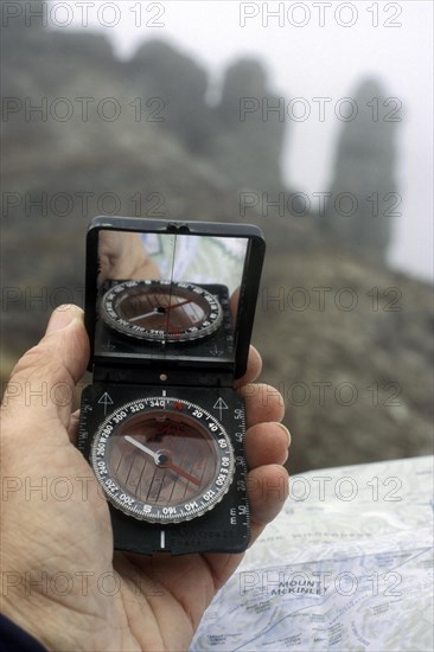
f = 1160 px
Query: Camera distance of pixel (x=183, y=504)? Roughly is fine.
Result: 387 mm
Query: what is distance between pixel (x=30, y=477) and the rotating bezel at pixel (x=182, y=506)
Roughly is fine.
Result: 51 mm
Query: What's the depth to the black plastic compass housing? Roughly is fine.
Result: 425 mm
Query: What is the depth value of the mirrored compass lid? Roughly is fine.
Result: 454 mm
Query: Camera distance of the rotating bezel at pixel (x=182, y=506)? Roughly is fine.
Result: 385 mm
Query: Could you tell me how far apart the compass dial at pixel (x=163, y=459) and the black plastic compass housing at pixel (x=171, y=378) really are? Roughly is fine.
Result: 35 mm
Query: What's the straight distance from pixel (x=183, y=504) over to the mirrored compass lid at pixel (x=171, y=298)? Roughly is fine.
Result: 98 mm
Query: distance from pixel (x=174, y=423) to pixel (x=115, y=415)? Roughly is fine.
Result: 22 mm
